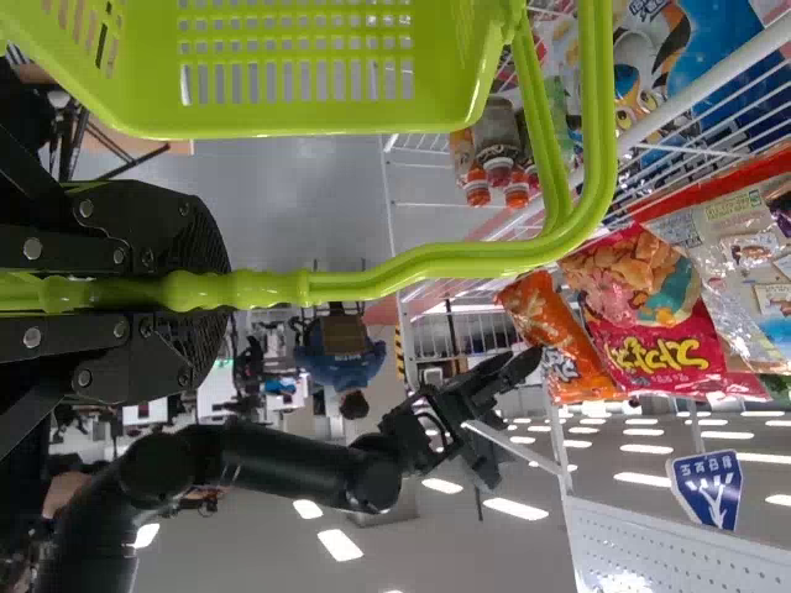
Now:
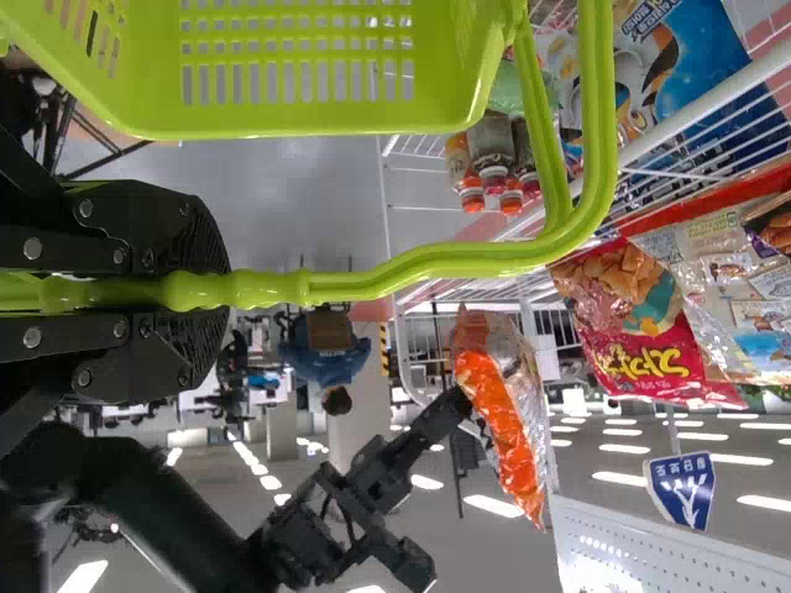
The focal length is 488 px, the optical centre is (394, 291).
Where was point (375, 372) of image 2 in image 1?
[391, 375]
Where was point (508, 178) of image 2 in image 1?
[513, 170]
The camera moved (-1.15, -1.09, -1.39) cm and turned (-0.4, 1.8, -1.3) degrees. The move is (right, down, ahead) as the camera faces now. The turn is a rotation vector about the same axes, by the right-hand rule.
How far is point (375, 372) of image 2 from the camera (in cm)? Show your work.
Match in image 1: (391, 375)
Lens distortion: small
Without the rotation = (391, 375) rotated by (0.4, -1.8, 1.3) degrees = (374, 371)
Shift in x = 374 - 375 = -1 px, too small to triangulate
Depth ≈ 555.5 cm
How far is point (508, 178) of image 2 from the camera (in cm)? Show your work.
Match in image 1: (513, 170)
Lens distortion: small
Without the rotation = (513, 170) rotated by (0.4, -1.8, 1.3) degrees = (500, 170)
Shift in x = 500 - 508 = -8 px, too small to triangulate
Depth ≈ 72.9 cm
